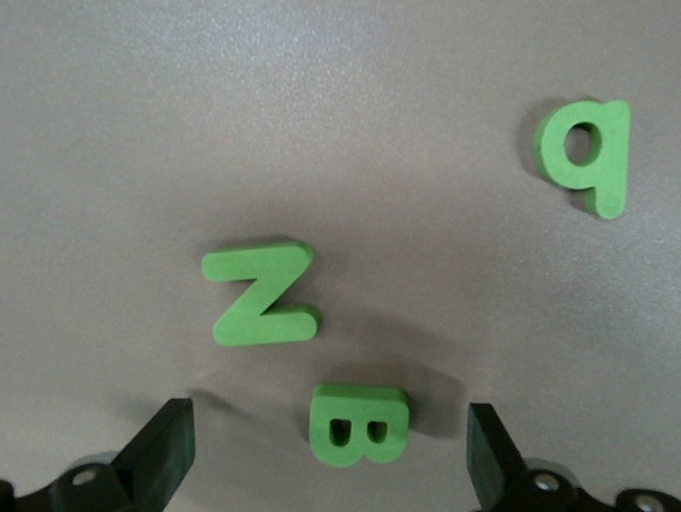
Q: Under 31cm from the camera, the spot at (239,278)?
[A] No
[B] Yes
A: [B]
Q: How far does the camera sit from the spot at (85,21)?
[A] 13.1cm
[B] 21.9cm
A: [A]
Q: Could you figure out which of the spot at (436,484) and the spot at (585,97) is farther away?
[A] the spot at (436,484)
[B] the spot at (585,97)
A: [A]
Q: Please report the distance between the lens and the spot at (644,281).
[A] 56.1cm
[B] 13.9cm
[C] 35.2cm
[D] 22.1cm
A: [B]
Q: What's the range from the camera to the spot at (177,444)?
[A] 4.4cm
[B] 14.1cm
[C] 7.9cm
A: [B]
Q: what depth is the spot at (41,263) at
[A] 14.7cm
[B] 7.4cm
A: [A]
